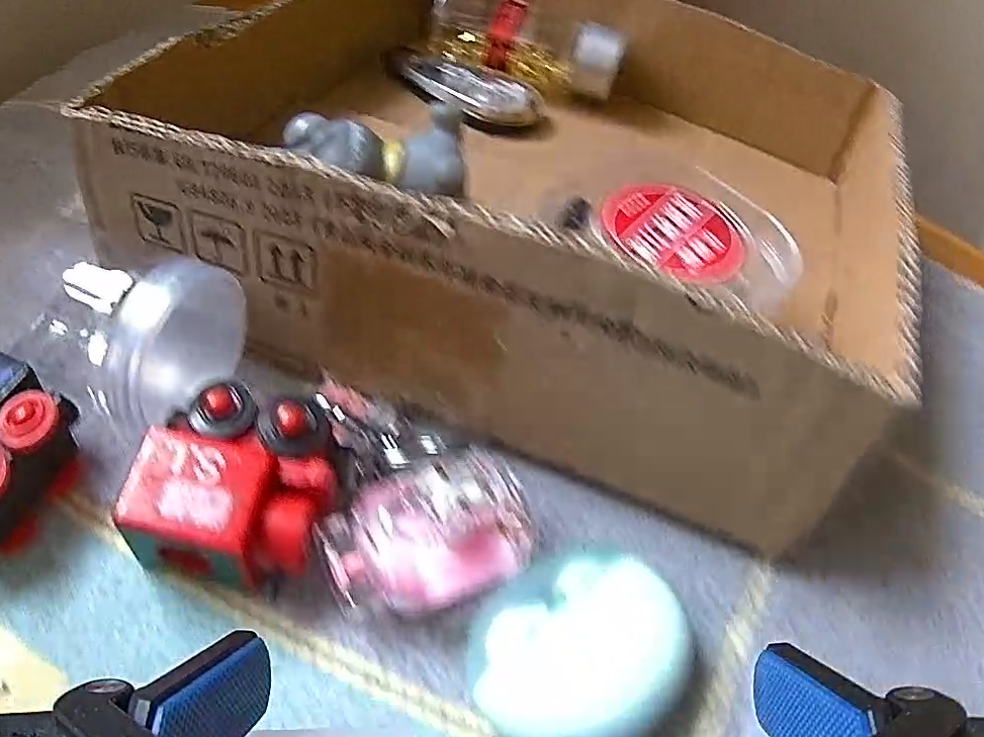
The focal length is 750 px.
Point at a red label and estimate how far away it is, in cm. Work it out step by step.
Pixel: (660, 225)
Edge pixels: (606, 197), (743, 264)
Size in the image = √((743 − 606)² + (264 − 197)²) = 153 px
True size ≈ 4.6 cm
Distance from the camera = focal length × true size / size in the image = 750 × 4.6 / 153 = 22.5 cm
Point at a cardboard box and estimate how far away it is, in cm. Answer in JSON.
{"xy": [728, 418], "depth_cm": 17.8}
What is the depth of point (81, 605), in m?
0.175
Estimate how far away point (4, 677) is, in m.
0.159
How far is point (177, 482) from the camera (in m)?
0.171
